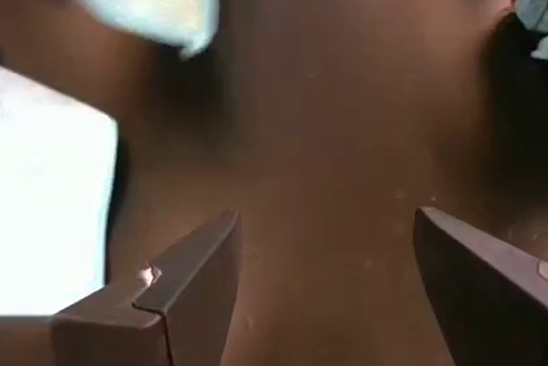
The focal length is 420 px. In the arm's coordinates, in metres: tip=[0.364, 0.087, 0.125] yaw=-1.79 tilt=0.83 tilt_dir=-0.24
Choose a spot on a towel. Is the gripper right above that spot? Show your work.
Towel: at (0, 148)
Going straight down, the gripper lands at: (314, 304)
Offset right in the picture: about -0.156 m
Offset up in the picture: about 0.064 m
Picture right, in the arm's axes = (cos(yaw), sin(yaw)) = (cos(-1.79), sin(-1.79)) = (-0.217, -0.976)
Picture up, in the arm's axes = (-sin(yaw), cos(yaw)) = (0.976, -0.217)
Move = offset right * picture right + offset up * picture up = -0.156 * (-0.217, -0.976) + 0.064 * (0.976, -0.217) = (0.096, 0.138) m
Goal = tip + move = (0.364, 0.087) + (0.096, 0.138) = (0.460, 0.225) m
Length of the move = sqrt(0.096^2 + 0.138^2) = 0.168 m
Lined up (within 0.02 m)? 0.168 >= 0.02, so no
